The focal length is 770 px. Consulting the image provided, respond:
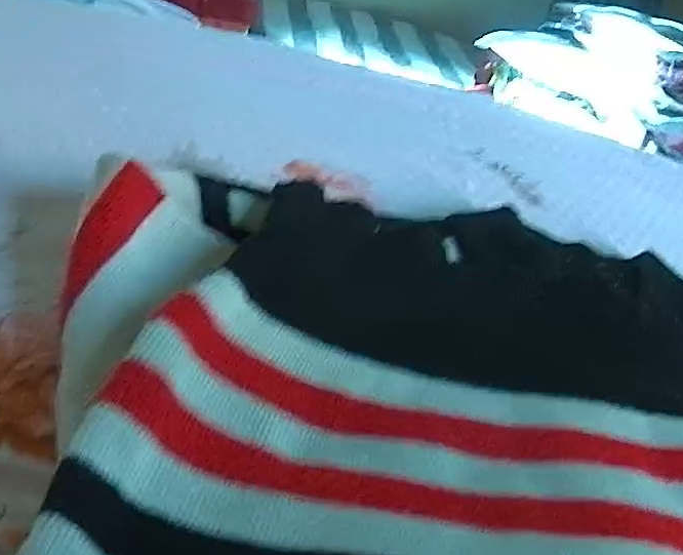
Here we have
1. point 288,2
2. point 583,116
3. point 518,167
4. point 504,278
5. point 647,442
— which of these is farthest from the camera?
point 288,2

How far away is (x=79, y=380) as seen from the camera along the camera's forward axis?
21.7cm

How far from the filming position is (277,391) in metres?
0.24

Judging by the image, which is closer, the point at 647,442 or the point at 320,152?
the point at 647,442

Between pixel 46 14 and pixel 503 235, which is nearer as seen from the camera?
pixel 503 235

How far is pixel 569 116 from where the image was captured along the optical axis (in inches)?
48.44

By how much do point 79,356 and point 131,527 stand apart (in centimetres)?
6.8

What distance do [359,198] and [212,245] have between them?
0.12 m

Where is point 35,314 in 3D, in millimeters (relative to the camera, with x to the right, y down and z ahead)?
(-109, 11, 259)

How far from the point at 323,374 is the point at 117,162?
0.12 m

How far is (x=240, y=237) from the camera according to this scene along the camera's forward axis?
0.31m

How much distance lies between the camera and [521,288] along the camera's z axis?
34.6 centimetres

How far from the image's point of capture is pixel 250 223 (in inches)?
12.62

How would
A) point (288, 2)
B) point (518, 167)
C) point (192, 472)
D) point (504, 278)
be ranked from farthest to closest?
point (288, 2)
point (518, 167)
point (504, 278)
point (192, 472)

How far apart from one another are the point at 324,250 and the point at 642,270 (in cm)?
20.4

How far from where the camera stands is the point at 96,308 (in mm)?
237

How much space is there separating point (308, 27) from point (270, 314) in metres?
1.45

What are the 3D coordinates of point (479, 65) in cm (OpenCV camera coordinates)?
(29.9, -46.2, 158.5)

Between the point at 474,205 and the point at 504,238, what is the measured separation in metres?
0.05

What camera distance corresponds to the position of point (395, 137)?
457 mm

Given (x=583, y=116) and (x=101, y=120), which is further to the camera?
(x=583, y=116)

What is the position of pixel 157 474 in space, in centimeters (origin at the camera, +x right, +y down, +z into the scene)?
(-4.8, 5.1, 19.0)

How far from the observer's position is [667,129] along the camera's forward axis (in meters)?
1.04
